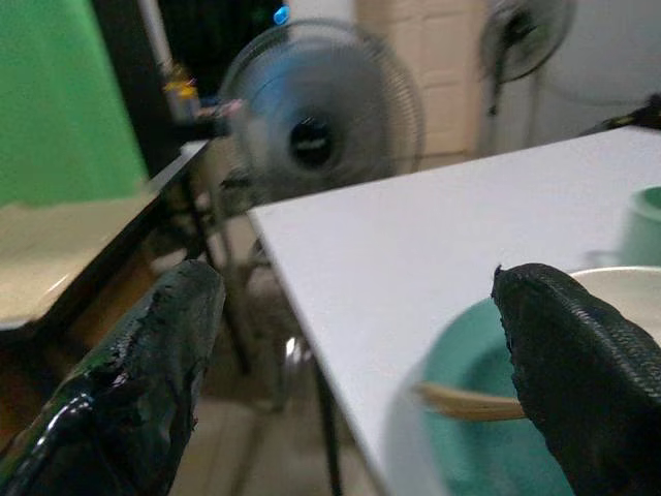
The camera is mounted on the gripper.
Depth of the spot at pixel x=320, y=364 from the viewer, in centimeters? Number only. 31
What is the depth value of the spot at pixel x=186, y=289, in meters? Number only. 0.08
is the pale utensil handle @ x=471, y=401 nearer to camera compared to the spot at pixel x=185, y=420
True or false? false
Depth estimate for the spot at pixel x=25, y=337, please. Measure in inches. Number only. 16
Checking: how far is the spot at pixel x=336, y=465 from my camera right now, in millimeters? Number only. 775
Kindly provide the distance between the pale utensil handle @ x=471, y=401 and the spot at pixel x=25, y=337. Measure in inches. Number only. 16
